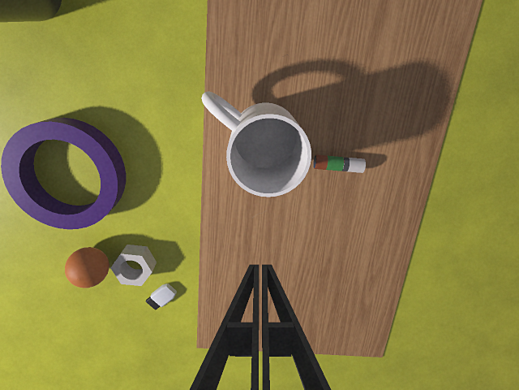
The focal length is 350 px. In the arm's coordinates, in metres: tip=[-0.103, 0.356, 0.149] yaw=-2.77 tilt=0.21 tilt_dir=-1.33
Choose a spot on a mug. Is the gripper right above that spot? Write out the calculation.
Mug: pixel (263, 146)
Spot straight below the gripper: (254, 134)
Gap right in the picture ≈ 0.008 m
Gap up in the picture ≈ -0.012 m
Picture right, in the arm's axes = (cos(yaw), sin(yaw)) = (cos(-2.77), sin(-2.77)) = (-0.932, -0.363)
Picture up, in the arm's axes = (-sin(yaw), cos(yaw)) = (0.363, -0.932)
Move = gap right × picture right + gap up × picture up = 0.008 × (-0.932, -0.363) + (-0.012) × (0.363, -0.932) = (-0.012, 0.008) m
Target = tip + move = (-0.103, 0.356) + (-0.012, 0.008) = (-0.115, 0.364) m
Distance to move = √((-0.012)² + 0.008²) = 0.014 m
Lined up (within 0.02 m)? 0.014 < 0.02, so yes
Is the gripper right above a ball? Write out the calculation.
Ball: pixel (87, 267)
Spot straight below the gripper: (254, 134)
Gap right in the picture ≈ -0.172 m
Gap up in the picture ≈ -0.127 m
Picture right, in the arm's axes = (cos(yaw), sin(yaw)) = (cos(-2.77), sin(-2.77)) = (-0.932, -0.363)
Picture up, in the arm's axes = (-sin(yaw), cos(yaw)) = (0.363, -0.932)
Move = gap right × picture right + gap up × picture up = -0.172 × (-0.932, -0.363) + (-0.127) × (0.363, -0.932) = (0.114, 0.181) m
Target = tip + move = (-0.103, 0.356) + (0.114, 0.181) = (0.011, 0.537) m
Distance to move = √(0.114² + 0.181²) = 0.214 m
Lined up (within 0.02 m)? 0.214 ≥ 0.02, so no
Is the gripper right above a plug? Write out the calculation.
Plug: pixel (161, 296)
Spot straight below the gripper: (254, 134)
Gap right in the picture ≈ -0.109 m
Gap up in the picture ≈ -0.187 m
Picture right, in the arm's axes = (cos(yaw), sin(yaw)) = (cos(-2.77), sin(-2.77)) = (-0.932, -0.363)
Picture up, in the arm's axes = (-sin(yaw), cos(yaw)) = (0.363, -0.932)
Move = gap right × picture right + gap up × picture up = -0.109 × (-0.932, -0.363) + (-0.187) × (0.363, -0.932) = (0.034, 0.214) m
Target = tip + move = (-0.103, 0.356) + (0.034, 0.214) = (-0.069, 0.570) m
Distance to move = √(0.034² + 0.214²) = 0.217 m
Lined up (within 0.02 m)? 0.217 ≥ 0.02, so no
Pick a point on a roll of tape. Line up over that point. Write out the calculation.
Roll of tape: pixel (34, 192)
Spot straight below the gripper: (254, 134)
Gap right in the picture ≈ -0.222 m
Gap up in the picture ≈ -0.054 m
Picture right, in the arm's axes = (cos(yaw), sin(yaw)) = (cos(-2.77), sin(-2.77)) = (-0.932, -0.363)
Picture up, in the arm's axes = (-sin(yaw), cos(yaw)) = (0.363, -0.932)
Move = gap right × picture right + gap up × picture up = -0.222 × (-0.932, -0.363) + (-0.054) × (0.363, -0.932) = (0.187, 0.131) m
Target = tip + move = (-0.103, 0.356) + (0.187, 0.131) = (0.084, 0.487) m
Distance to move = √(0.187² + 0.131²) = 0.228 m
Lined up before moving (within 0.02 m)? 0.228 ≥ 0.02, so no
